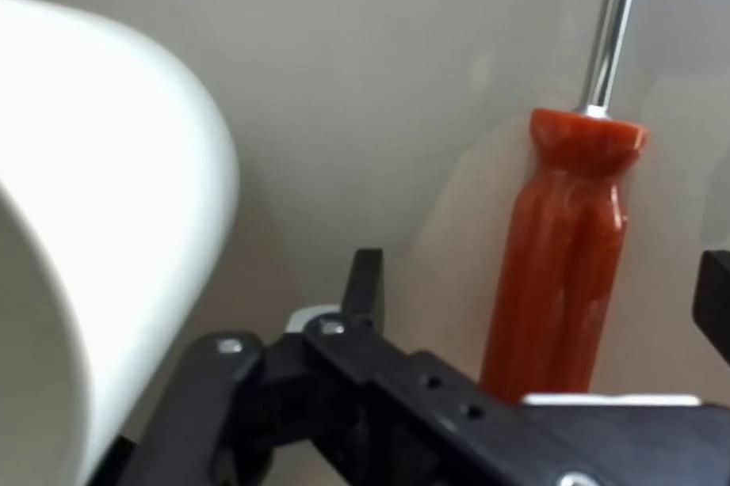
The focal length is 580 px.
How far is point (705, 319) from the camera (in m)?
0.157
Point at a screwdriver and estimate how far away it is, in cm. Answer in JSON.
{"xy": [563, 256], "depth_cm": 14.0}
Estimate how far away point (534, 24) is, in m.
0.155
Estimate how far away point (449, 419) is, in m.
0.083
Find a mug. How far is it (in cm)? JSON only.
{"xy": [110, 146], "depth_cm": 8.1}
